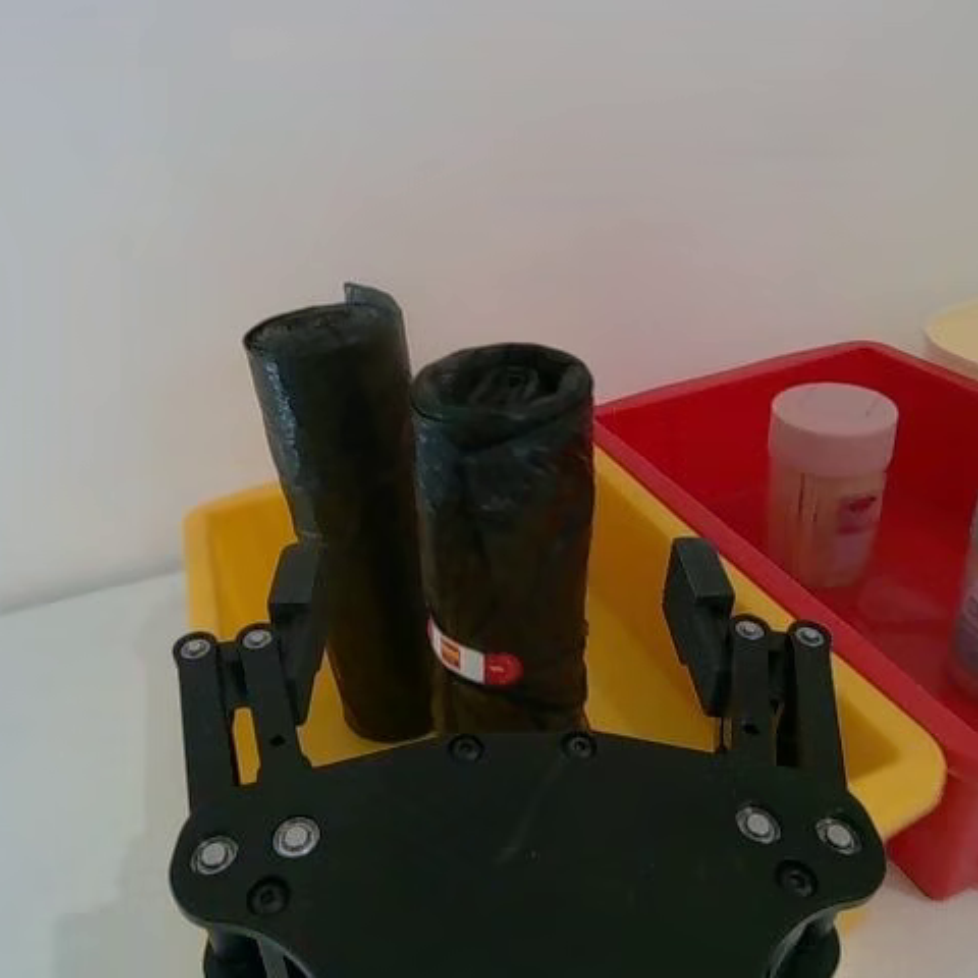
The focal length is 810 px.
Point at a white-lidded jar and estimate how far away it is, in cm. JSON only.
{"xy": [832, 432], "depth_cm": 31.9}
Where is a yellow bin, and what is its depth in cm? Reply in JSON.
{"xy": [235, 538], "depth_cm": 35.1}
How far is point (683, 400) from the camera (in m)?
0.397
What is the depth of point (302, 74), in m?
0.350
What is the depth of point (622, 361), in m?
0.464
